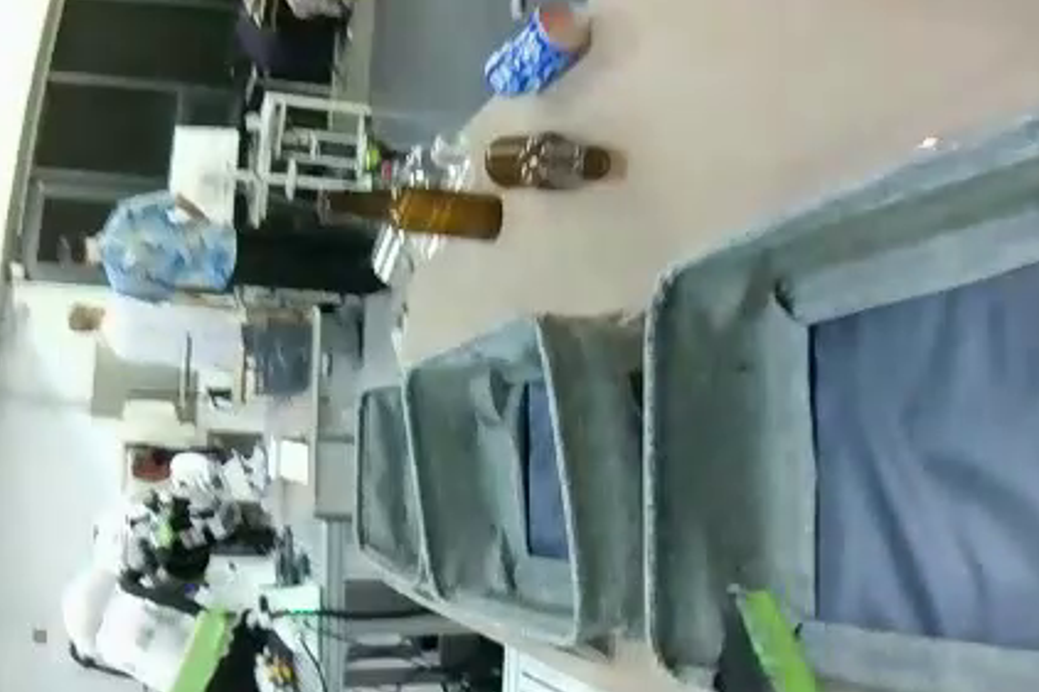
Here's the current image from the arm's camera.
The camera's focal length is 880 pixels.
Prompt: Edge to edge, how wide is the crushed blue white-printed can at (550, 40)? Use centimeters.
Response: 5.4 cm

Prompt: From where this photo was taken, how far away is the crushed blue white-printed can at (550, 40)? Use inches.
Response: 29.0 in

